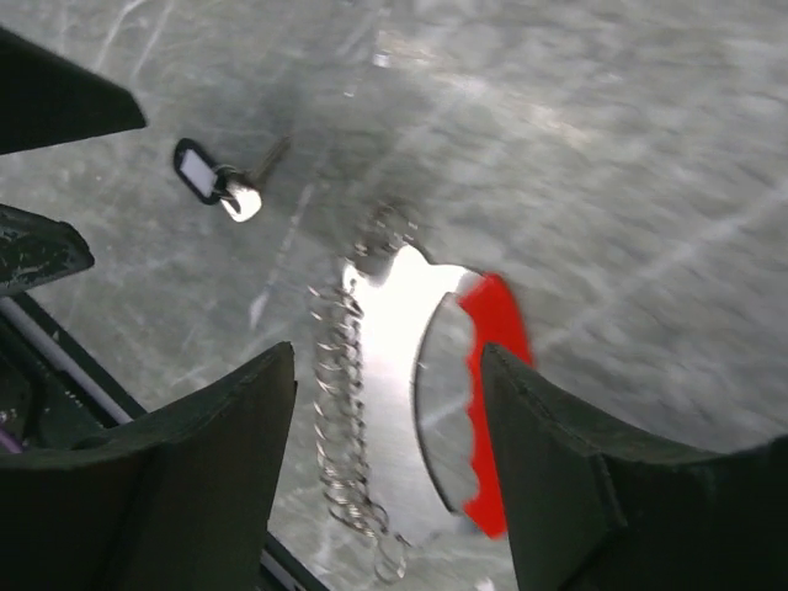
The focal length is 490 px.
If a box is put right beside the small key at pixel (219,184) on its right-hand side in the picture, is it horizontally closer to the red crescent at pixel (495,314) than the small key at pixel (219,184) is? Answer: Yes.
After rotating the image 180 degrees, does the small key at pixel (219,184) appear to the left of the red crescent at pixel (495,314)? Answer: No.
